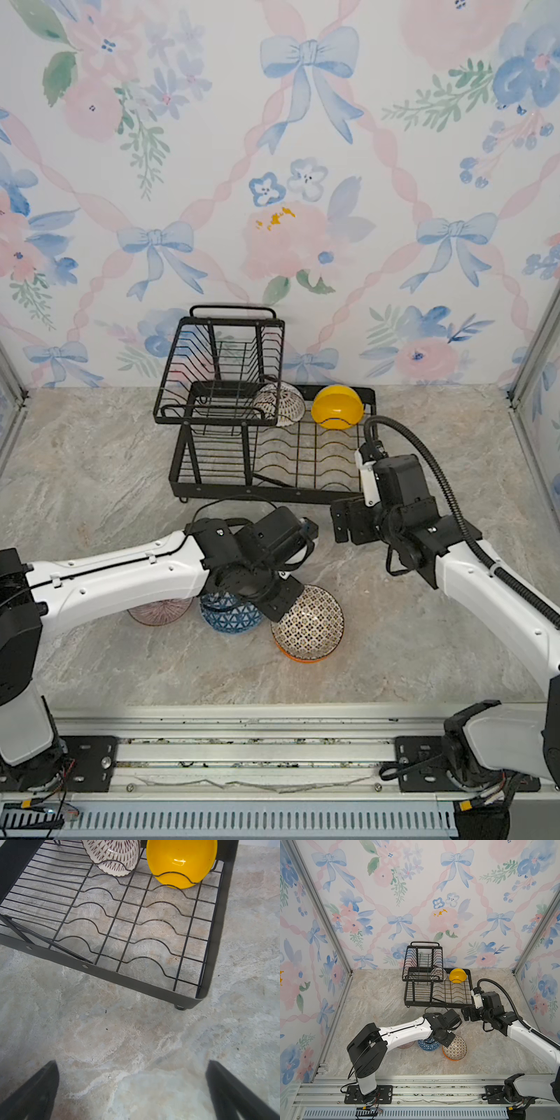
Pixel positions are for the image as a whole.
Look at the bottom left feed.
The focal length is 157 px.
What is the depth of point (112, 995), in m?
0.255
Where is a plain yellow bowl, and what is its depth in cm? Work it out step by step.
Position in the image: (181, 861)
Edge pixels: (148, 864), (213, 864)
Span in pixels = 213 - 148 = 65 px
True span: about 10.9 cm
Depth = focal length * true span / span in pixels = 157 * 10.9 / 65 = 26.3 cm
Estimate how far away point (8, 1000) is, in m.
0.271
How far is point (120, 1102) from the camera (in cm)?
20.9
